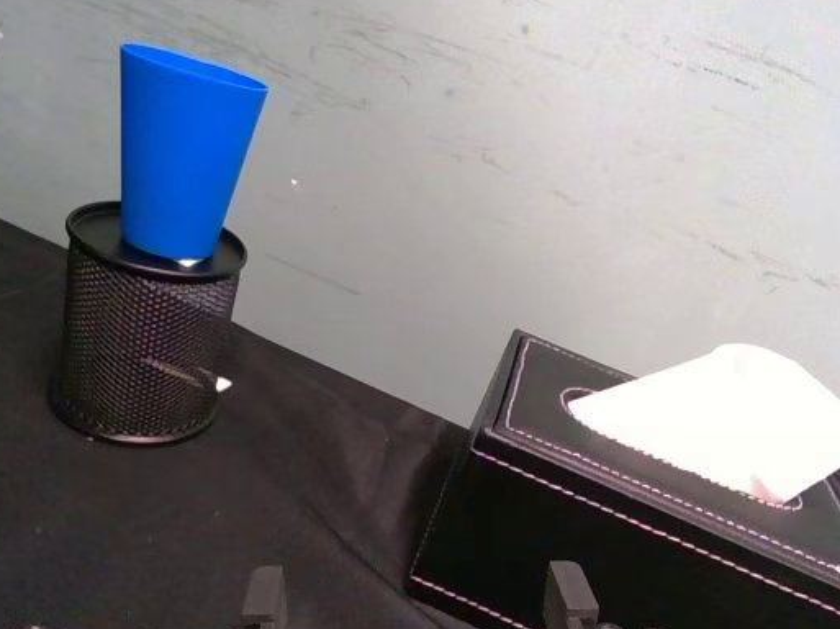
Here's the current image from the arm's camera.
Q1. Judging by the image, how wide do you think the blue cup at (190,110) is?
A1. Approximately 5.0 cm.

